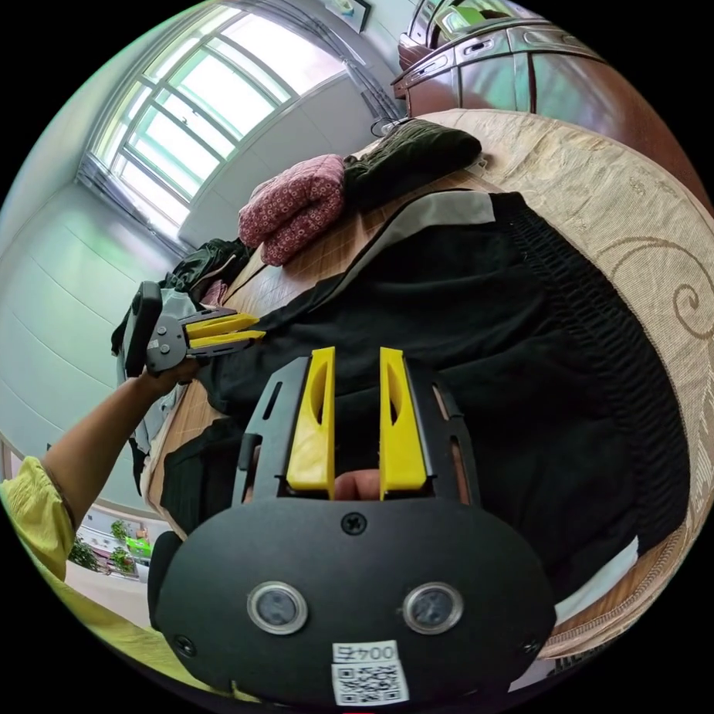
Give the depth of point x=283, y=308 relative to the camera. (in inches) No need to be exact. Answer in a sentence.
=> The distance from the camera to point x=283, y=308 is 17 inches.
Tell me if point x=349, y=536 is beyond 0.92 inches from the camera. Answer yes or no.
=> Yes
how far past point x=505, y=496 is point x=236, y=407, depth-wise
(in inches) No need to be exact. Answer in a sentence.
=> The depth of point x=236, y=407 minus the depth of point x=505, y=496 comes out to 10 inches.
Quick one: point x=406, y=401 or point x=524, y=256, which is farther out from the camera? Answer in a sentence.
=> Between point x=524, y=256 and point x=406, y=401, the greater distance from the camera belongs to point x=524, y=256.
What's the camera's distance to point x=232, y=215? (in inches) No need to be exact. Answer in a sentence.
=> The camera is separated from point x=232, y=215 by 81 inches.
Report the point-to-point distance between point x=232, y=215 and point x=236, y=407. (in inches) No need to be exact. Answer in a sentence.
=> In the real scene, point x=232, y=215 and point x=236, y=407 are separated by 111 inches, point to point.
